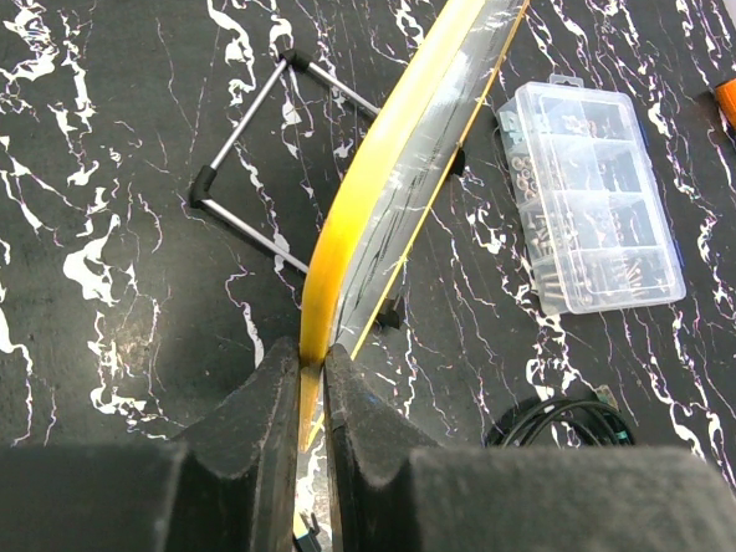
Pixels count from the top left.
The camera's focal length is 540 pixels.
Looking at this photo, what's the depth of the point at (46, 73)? I'd say 12.8 in.
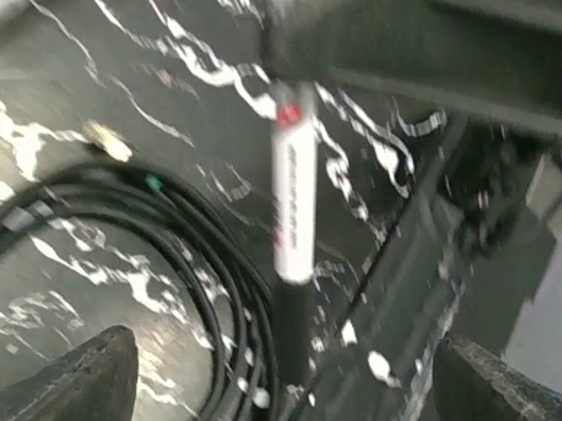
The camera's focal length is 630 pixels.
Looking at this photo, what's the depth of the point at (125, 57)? I'd say 13.6 in.
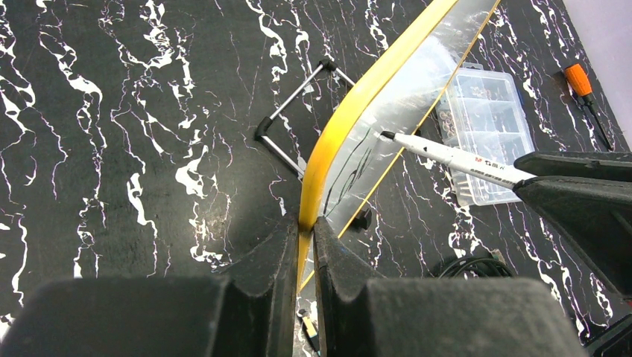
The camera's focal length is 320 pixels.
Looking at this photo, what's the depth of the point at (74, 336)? I'd say 1.1 in.
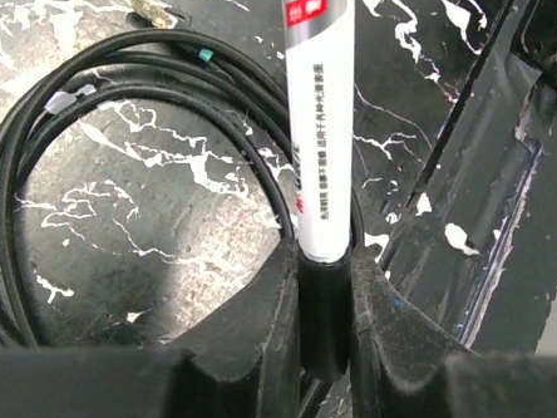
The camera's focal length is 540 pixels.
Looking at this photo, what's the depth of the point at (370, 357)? I'd say 3.0 in.
